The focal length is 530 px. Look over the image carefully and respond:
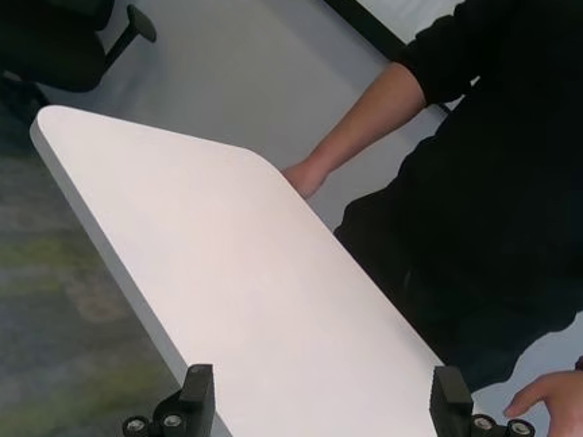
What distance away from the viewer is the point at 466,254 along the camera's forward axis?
79.1cm

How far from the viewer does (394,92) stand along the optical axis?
2.871ft

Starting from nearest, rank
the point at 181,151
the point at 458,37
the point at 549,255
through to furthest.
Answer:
the point at 181,151, the point at 549,255, the point at 458,37

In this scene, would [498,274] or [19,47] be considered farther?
[19,47]

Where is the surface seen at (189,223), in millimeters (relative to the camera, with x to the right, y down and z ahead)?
(-99, 5, 516)

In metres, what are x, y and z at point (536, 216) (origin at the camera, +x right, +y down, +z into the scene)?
(0.336, -0.003, 0.730)

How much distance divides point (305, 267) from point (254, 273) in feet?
0.350

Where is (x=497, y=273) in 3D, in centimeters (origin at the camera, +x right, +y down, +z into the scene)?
(29.9, 8.0, 77.3)

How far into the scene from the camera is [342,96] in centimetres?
149.5

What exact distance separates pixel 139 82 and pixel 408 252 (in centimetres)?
135.4

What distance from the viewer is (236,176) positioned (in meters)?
0.690

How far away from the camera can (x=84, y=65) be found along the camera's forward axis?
5.121ft

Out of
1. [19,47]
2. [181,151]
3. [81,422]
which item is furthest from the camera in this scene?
[19,47]

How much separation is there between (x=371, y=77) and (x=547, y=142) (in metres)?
0.797

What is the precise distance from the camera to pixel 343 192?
1507 mm

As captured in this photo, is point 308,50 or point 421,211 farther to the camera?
point 308,50

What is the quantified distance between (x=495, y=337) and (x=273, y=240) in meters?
0.421

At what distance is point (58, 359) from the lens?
4.156 ft

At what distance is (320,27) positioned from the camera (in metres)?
1.518

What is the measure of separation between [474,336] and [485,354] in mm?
36

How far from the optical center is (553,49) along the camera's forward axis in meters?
0.698

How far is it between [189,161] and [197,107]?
46.25 inches

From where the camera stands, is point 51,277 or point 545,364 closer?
point 545,364
